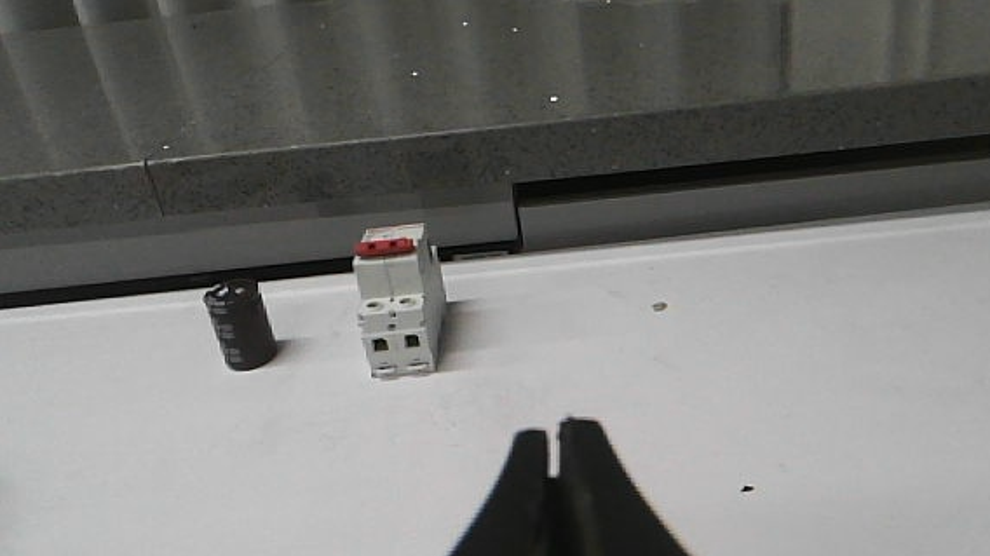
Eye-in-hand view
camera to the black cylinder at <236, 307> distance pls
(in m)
0.482 meters.
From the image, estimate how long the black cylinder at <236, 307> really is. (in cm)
5.2 centimeters.
